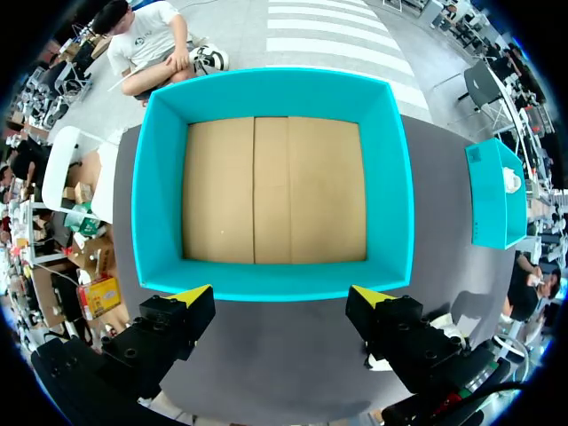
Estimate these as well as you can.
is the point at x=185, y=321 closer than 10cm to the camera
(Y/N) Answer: Y
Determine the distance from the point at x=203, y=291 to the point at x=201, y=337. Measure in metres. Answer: Somewhere around 0.368m.
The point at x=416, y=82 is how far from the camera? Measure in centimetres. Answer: Looks like 109.2cm.
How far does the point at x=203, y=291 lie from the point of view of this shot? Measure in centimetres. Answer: The point at x=203, y=291 sits about 9.3cm away.
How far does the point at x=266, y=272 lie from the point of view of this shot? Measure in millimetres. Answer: 287mm from the camera.
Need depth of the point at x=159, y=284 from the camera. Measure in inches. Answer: Roughly 8.0in from the viewpoint.
